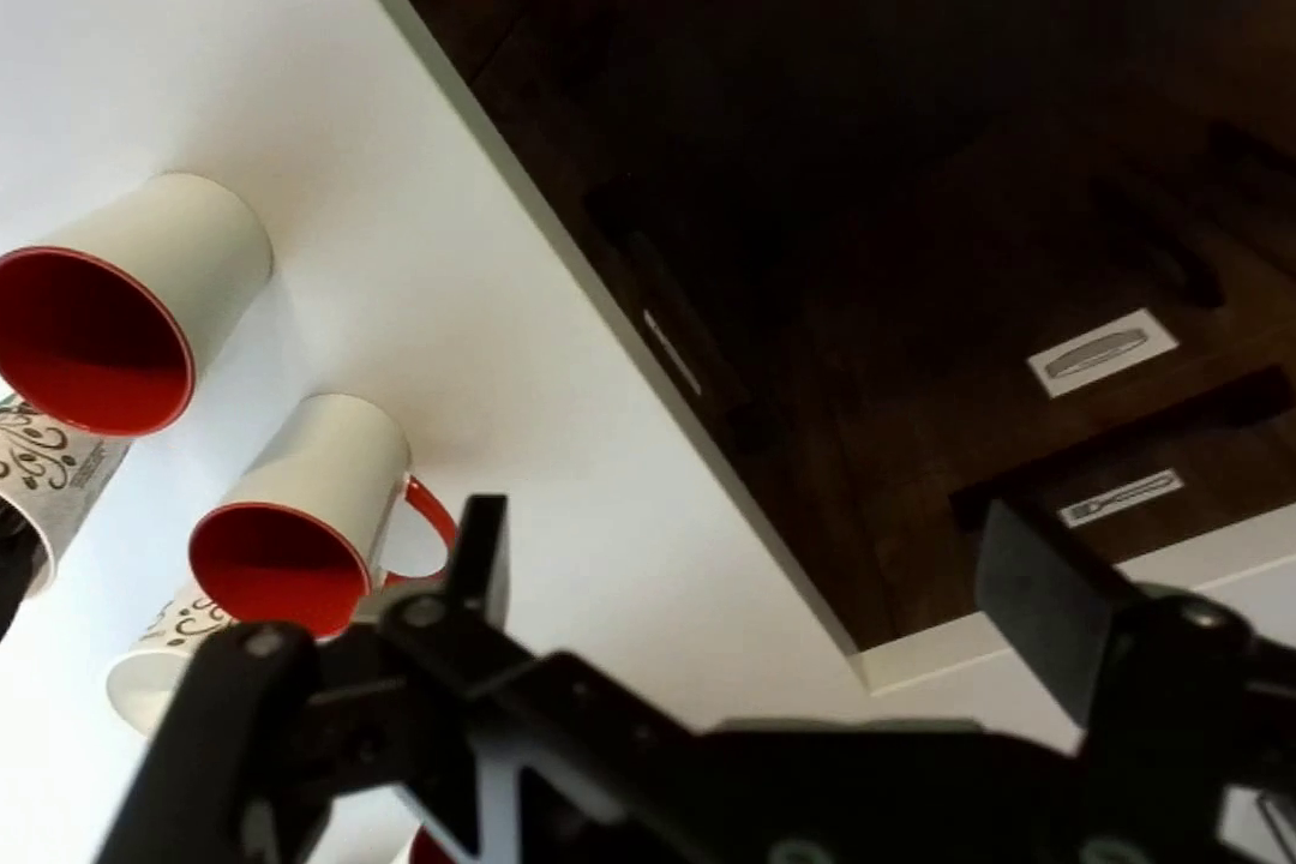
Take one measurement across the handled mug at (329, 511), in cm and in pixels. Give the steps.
Physical size ≈ 13.0 cm
Edges: (215, 600), (409, 449)
Size in the image = √((409 - 215)² + (600 - 449)²) = 246 px
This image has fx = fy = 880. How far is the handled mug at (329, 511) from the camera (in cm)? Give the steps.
Distance from the camera = focal length · physical size / size in the image = 880 · 13.0 / 246 = 46.5 cm
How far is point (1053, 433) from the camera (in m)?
0.683
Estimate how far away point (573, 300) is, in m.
0.454
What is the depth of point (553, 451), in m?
0.512
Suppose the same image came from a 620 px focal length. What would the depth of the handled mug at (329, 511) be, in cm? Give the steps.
Distance from the camera = focal length · physical size / size in the image = 620 · 13.0 / 246 = 32.8 cm
